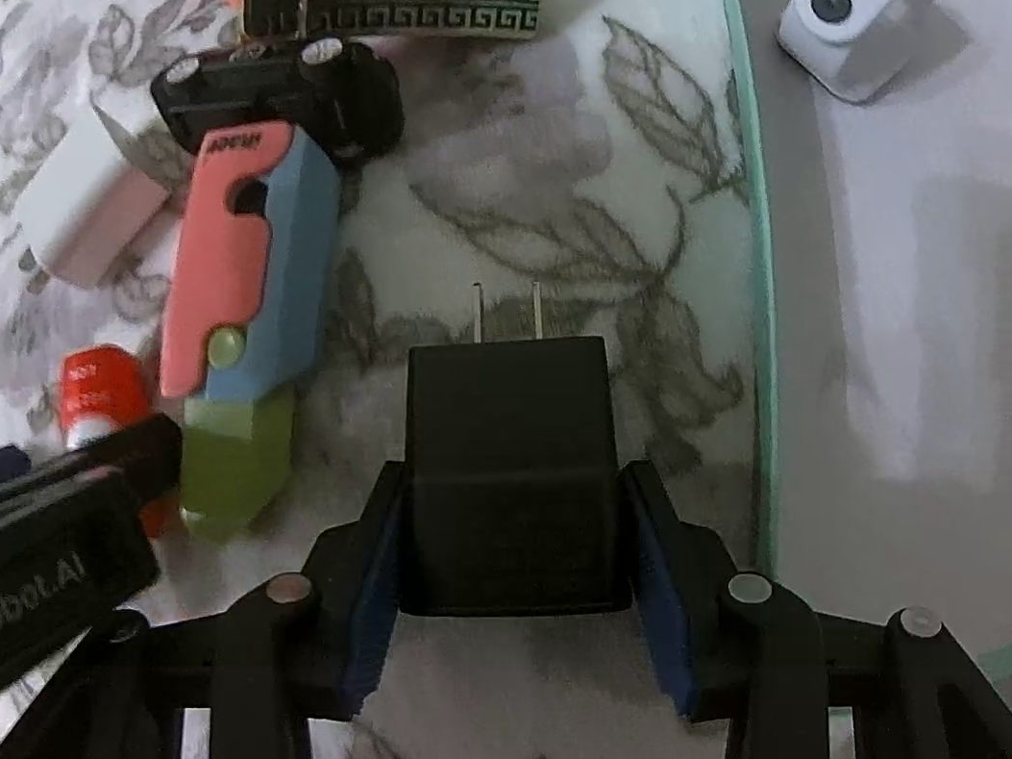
> Relative to the black toy car at (333, 88), where is the black rectangular plug adapter at (513, 505) along the camera's left/right, up/down and forward/back axes? Answer in inches.
right by 1.7 inches, down by 3.4 inches, back by 1.1 inches
> is the black rectangular plug adapter less than 2.9 inches across
(yes/no)
yes
